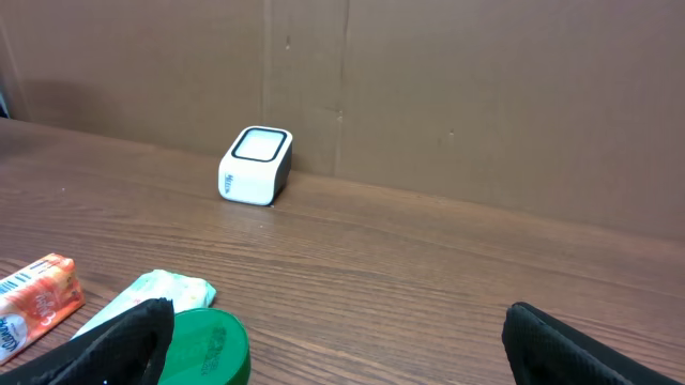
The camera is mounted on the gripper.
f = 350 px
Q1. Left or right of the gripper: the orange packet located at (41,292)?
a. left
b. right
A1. a

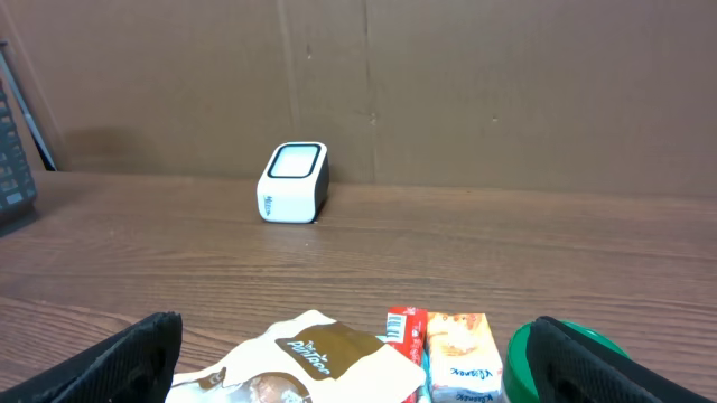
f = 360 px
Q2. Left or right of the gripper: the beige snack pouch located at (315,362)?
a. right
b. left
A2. b

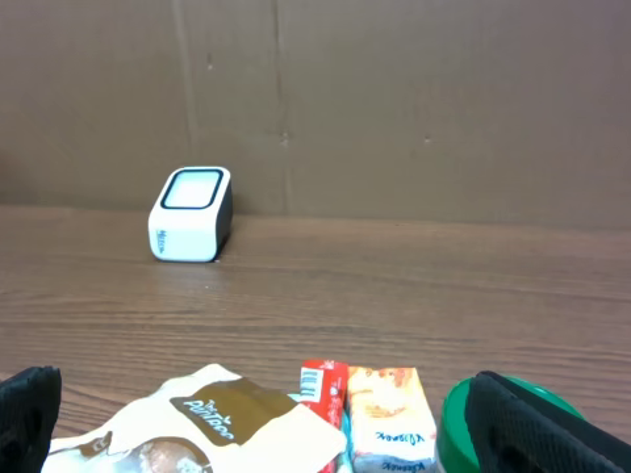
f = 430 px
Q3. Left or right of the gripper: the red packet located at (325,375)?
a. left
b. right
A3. b

